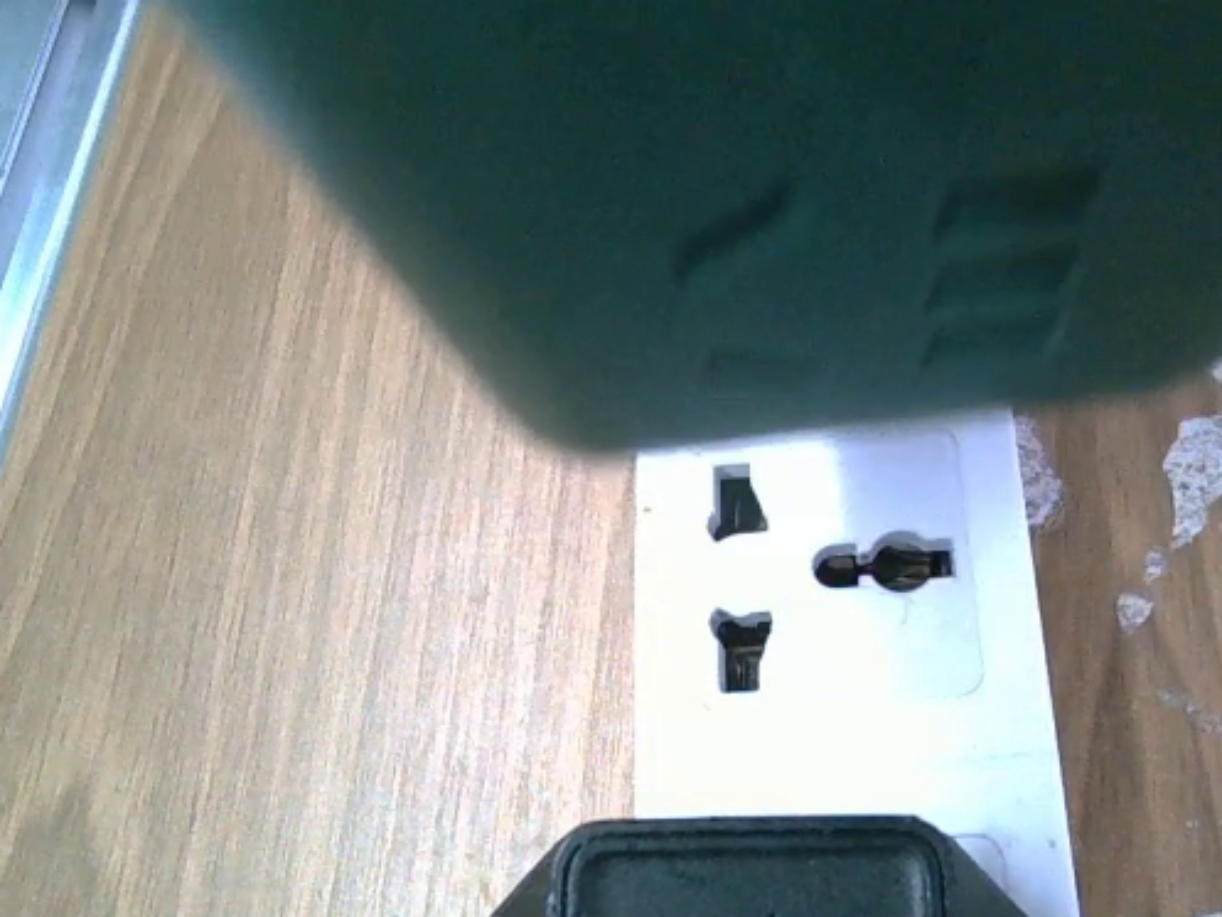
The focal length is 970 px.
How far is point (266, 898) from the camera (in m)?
0.14
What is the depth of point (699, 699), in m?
0.11
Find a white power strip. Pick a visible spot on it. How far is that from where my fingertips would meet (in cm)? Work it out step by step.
Where the fingertips would meet: pixel (758, 890), depth ≈ 9.6 cm
White power strip: pixel (795, 692), depth ≈ 11.3 cm
Forward = object depth - fingertip depth = 11.3 - 9.6 = 1.7 cm
Right of the fingertips ≈ 0.4 cm
Down from the fingertips ≈ -1.7 cm
Distance = √(forward² + right² + down²) = √(1.7² + 0.4² + (-1.7)²) = 2.4 cm
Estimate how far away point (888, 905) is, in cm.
7.0
